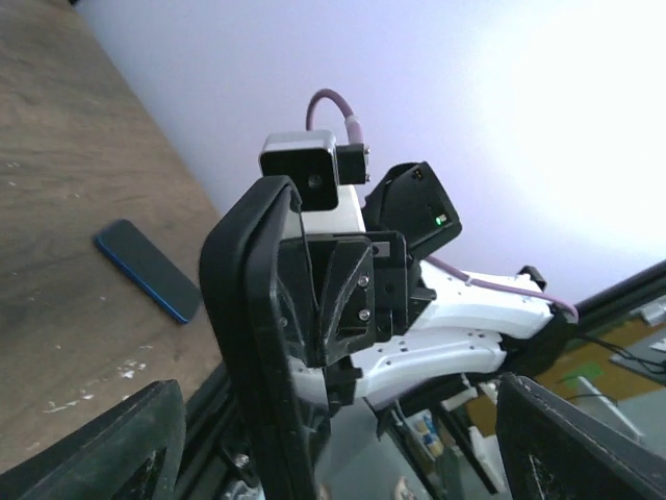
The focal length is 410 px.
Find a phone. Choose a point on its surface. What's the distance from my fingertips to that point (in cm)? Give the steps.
Where the fingertips would meet: pixel (339, 402), depth: about 9.5 cm
Phone: pixel (121, 242), depth: about 48.4 cm
Forward = object depth - fingertip depth = 48.4 - 9.5 = 38.9 cm
Right of the fingertips: about -25.9 cm
Down from the fingertips: about -4.8 cm
Distance = sqrt(forward^2 + right^2 + down^2) = sqrt(38.9^2 + (-25.9)^2 + (-4.8)^2) = 47.0 cm
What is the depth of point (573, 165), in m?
0.684
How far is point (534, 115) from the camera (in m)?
0.675
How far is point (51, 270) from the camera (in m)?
0.392
